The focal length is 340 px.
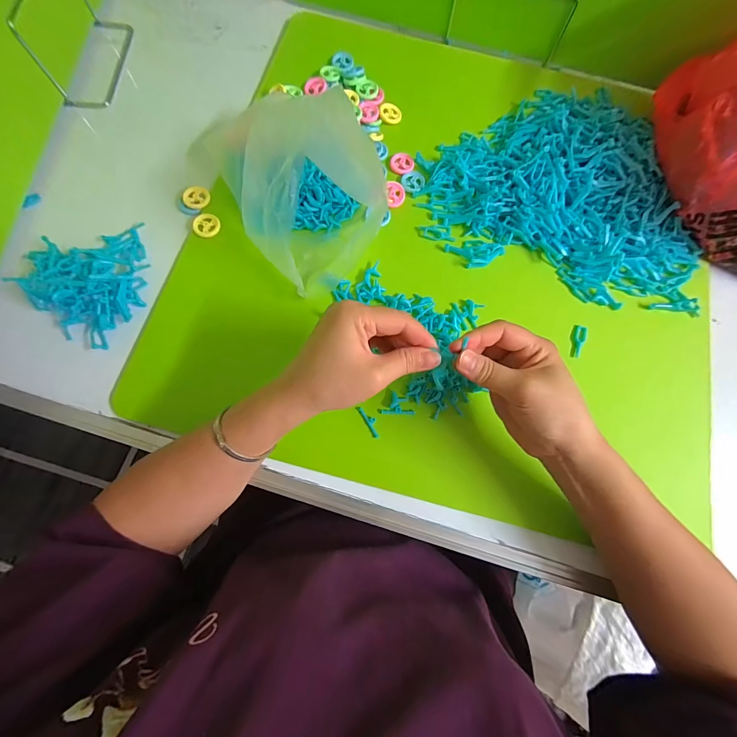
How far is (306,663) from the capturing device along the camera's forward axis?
0.195 metres

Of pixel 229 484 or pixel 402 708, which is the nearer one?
pixel 402 708

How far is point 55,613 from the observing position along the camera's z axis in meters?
0.209

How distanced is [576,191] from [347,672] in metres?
0.496

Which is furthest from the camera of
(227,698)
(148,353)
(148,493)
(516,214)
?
(516,214)

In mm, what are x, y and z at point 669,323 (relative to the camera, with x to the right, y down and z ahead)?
(339, -51, 385)

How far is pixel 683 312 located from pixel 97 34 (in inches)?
30.84

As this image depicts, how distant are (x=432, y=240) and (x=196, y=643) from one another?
40.4cm

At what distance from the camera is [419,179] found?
0.412 meters

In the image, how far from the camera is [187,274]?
36.4 centimetres

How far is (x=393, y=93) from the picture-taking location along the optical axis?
0.490m

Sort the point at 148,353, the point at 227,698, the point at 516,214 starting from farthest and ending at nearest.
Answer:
the point at 516,214 > the point at 148,353 > the point at 227,698

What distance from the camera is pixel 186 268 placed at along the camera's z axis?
1.198ft

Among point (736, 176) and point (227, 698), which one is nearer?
point (227, 698)

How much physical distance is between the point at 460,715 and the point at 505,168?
0.493 metres

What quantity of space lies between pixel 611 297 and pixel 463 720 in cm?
39.9

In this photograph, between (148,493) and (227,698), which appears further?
(148,493)

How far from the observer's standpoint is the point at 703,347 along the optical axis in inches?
14.82

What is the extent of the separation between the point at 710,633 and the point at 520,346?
25.2 cm

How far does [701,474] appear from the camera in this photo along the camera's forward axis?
1.160ft

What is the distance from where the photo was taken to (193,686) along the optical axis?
17.4 centimetres

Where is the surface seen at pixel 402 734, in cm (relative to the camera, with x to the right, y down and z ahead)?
(1.8, 19.1, 17.8)

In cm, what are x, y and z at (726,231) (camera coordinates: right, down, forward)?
(38.4, -14.7, 36.7)
